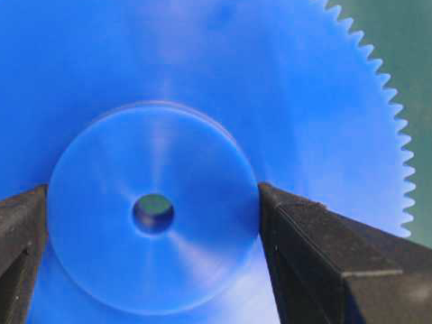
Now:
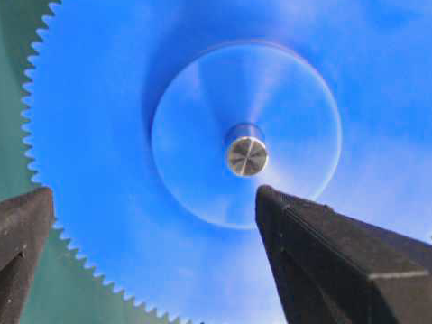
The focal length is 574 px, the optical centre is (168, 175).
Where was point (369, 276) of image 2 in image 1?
on the gripper
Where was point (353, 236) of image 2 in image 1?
on the gripper
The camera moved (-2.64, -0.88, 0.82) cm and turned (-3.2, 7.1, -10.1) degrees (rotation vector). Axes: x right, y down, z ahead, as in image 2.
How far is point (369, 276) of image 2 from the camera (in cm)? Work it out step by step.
Same point in image 1: it moves with the camera, so can't triangulate
Depth ≈ 9.3 cm
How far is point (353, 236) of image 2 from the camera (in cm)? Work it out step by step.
Same point in image 1: it moves with the camera, so can't triangulate
Depth ≈ 11.3 cm
